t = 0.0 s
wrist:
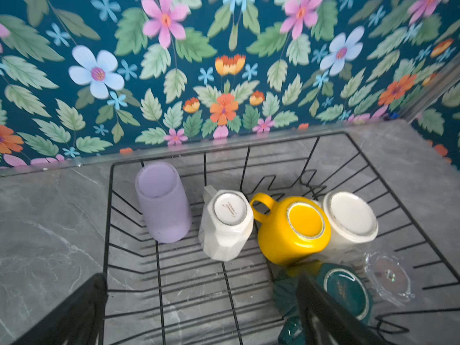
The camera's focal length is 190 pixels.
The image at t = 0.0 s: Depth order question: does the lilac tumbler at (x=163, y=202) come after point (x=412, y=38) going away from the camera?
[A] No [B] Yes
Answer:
A
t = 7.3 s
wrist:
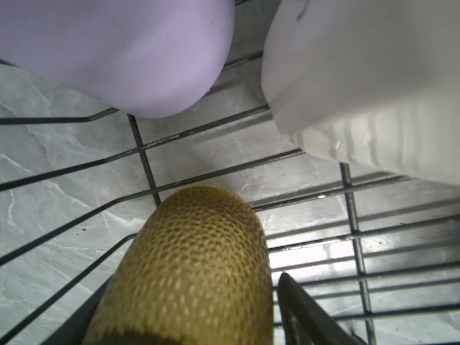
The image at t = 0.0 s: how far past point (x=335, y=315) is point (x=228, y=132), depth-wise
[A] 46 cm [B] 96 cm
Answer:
A
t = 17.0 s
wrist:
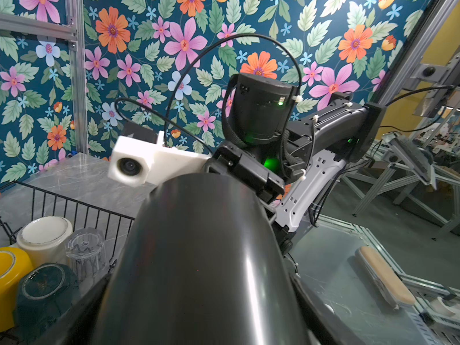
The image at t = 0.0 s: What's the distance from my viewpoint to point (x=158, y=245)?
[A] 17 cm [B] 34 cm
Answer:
B
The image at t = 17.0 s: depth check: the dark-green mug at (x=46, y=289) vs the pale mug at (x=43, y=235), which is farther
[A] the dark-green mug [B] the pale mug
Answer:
B
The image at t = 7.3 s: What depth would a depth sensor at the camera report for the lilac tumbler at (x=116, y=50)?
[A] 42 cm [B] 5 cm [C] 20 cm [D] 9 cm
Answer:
B
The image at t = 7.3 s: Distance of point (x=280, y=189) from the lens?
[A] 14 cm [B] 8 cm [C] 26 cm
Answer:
A
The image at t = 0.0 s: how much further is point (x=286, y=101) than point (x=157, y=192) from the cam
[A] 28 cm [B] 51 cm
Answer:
A
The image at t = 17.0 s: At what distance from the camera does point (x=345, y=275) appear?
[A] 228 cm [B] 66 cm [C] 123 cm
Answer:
B
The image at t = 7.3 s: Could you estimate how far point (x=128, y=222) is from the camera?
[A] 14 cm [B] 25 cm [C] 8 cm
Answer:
A
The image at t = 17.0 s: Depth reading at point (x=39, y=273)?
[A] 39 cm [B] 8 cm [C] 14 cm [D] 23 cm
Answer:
D
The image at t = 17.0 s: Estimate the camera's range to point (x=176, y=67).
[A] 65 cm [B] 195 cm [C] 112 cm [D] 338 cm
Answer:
A
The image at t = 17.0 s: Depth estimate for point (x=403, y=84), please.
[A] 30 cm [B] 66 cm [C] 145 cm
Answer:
B
